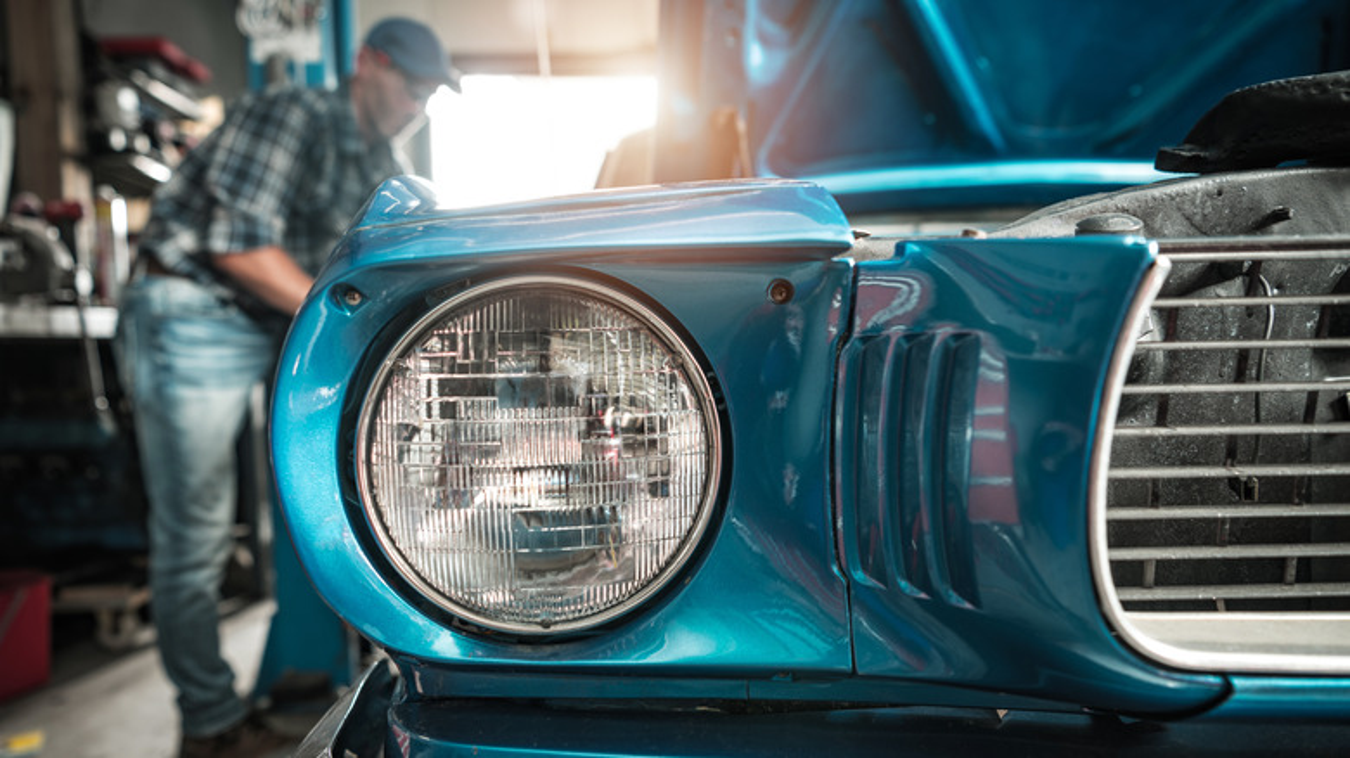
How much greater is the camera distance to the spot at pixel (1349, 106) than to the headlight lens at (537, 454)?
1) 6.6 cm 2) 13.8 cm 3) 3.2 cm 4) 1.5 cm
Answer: 1
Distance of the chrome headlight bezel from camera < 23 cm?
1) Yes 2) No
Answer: 2
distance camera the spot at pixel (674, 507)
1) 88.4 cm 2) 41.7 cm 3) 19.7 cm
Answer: 2
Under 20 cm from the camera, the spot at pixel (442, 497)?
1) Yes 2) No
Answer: 2
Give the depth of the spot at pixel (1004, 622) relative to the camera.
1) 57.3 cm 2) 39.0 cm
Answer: 2
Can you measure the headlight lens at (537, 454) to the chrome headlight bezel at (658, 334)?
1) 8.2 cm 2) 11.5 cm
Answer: 1
